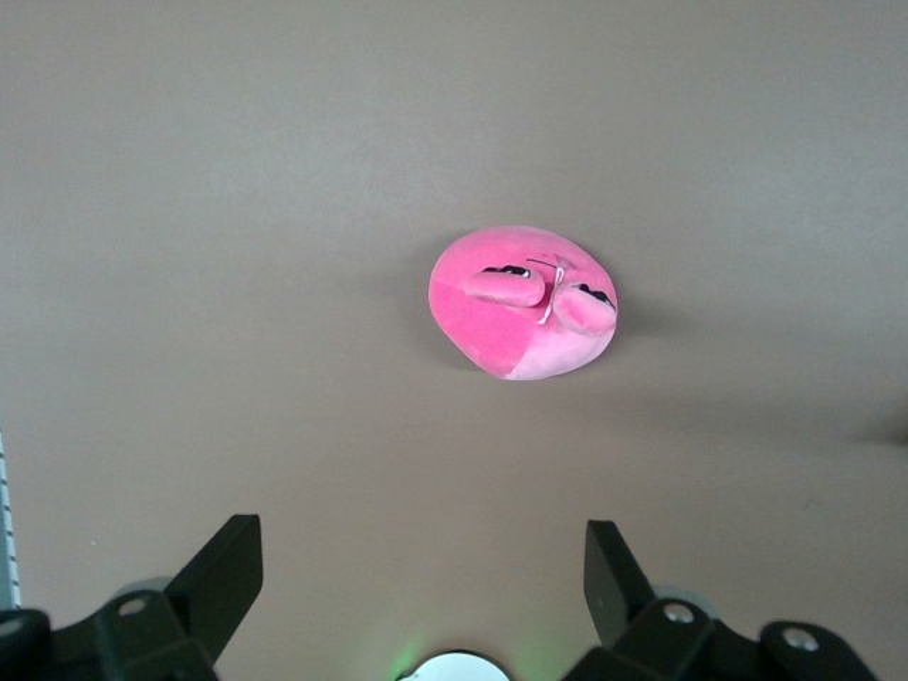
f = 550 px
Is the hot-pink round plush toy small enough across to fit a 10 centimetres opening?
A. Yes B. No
B
